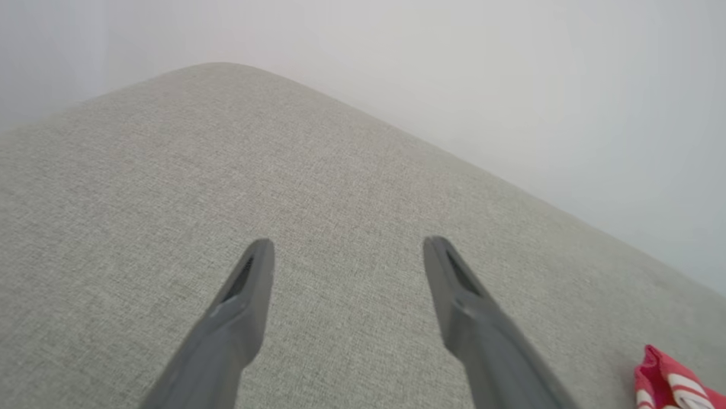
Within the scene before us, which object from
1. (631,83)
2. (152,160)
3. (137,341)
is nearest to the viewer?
(137,341)

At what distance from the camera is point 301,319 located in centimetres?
20.1

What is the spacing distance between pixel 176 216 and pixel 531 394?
0.706 feet

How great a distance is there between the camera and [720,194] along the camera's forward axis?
56.4 centimetres

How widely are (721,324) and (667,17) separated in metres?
0.370

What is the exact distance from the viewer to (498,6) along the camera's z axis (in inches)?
19.71

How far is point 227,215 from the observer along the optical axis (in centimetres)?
23.7

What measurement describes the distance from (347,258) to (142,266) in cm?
11.6

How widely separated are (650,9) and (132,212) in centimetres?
61.2

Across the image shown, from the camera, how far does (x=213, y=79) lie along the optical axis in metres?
0.402

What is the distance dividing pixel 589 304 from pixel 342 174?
0.718 ft

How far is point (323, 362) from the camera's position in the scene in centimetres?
18.8

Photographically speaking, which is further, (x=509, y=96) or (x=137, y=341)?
(x=509, y=96)

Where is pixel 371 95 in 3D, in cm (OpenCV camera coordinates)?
(1.3, -17.9, 60.6)

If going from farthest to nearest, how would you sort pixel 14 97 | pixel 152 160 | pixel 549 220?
pixel 14 97 > pixel 549 220 > pixel 152 160

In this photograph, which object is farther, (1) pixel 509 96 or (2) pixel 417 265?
(1) pixel 509 96

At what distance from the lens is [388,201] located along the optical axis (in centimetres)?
30.7

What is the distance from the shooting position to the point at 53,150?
0.788 feet

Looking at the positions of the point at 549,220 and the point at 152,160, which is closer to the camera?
the point at 152,160

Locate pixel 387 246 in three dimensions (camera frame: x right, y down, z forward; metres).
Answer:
(0.016, 0.029, 0.264)

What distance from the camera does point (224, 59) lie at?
0.639m

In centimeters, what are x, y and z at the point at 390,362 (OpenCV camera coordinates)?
(1.4, 8.3, 20.1)

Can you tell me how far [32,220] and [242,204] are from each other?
0.114 m
